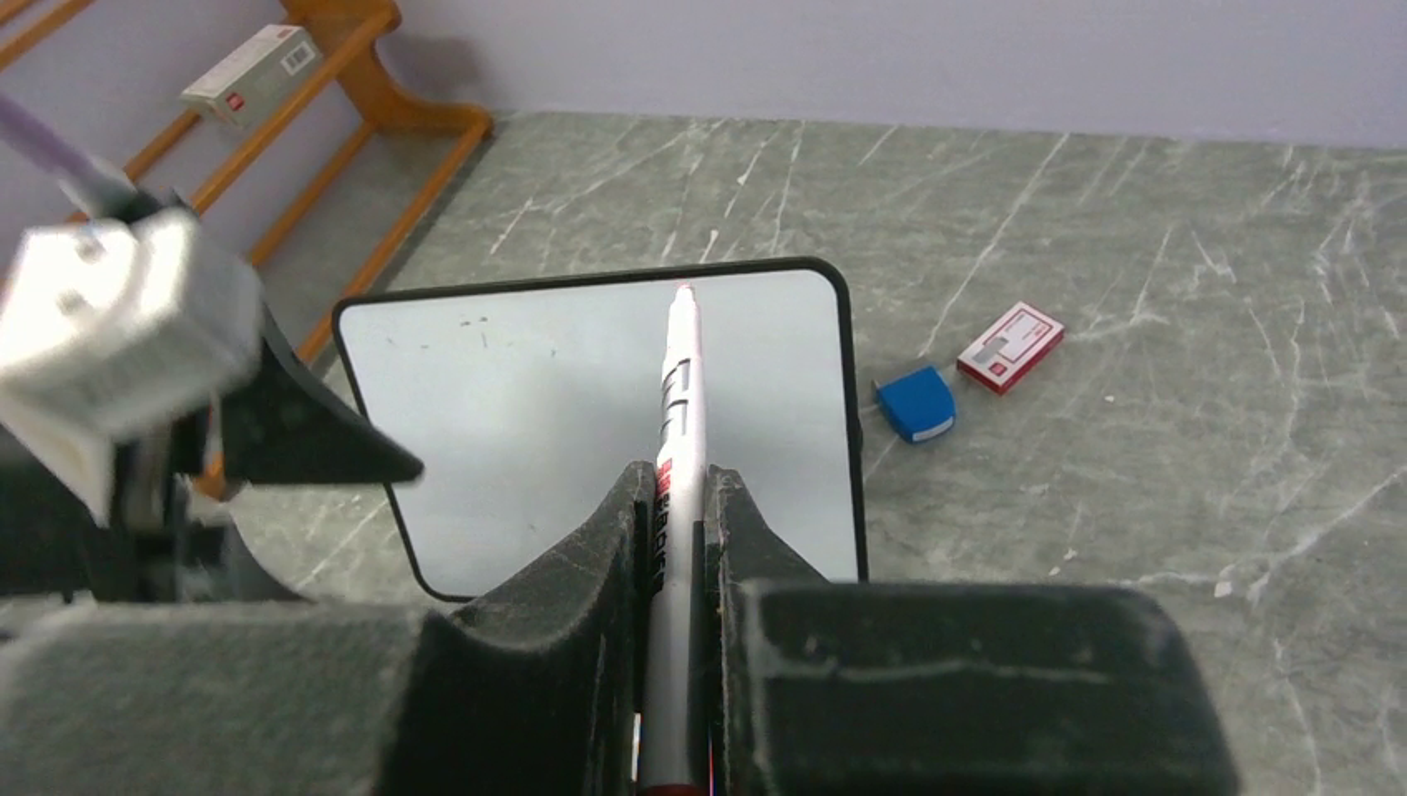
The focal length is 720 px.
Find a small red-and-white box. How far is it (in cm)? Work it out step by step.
Pixel: (1022, 335)
Edges: (991, 327), (1030, 368)
Apparent size = √((1030 − 991)² + (368 − 327)²) = 57 px
True size ≈ 4.0 cm
Depth = focal length × true size ÷ apparent size = 720 × 4.0 ÷ 57 = 50.5 cm
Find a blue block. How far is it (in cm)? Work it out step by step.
Pixel: (911, 393)
Edges: (901, 370), (934, 437)
Apparent size = √((934 − 901)² + (437 − 370)²) = 75 px
True size ≈ 5.1 cm
Depth = focal length × true size ÷ apparent size = 720 × 5.1 ÷ 75 = 49.0 cm
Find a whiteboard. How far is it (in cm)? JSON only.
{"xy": [500, 372], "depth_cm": 40.0}
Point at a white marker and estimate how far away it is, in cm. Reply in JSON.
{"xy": [676, 712], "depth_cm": 9.7}
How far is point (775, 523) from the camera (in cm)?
39.2
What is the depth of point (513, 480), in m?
0.426
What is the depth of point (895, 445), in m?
0.494
